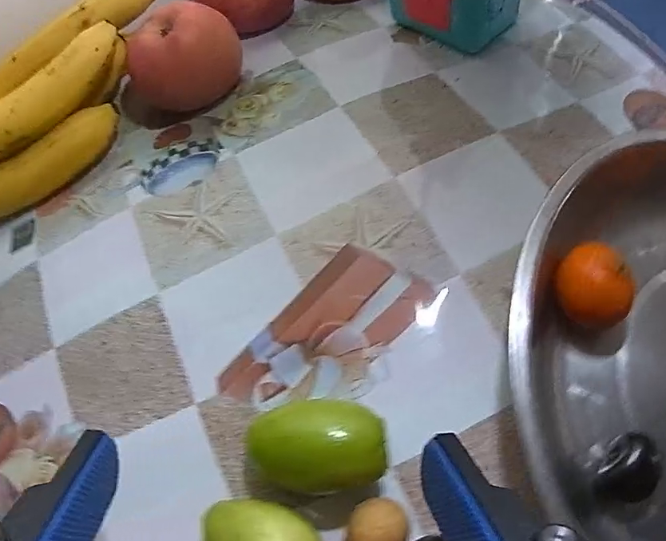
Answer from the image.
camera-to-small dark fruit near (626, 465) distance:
15.5 centimetres.
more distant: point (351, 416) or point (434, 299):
Point (434, 299).
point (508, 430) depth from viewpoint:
18.7 centimetres.
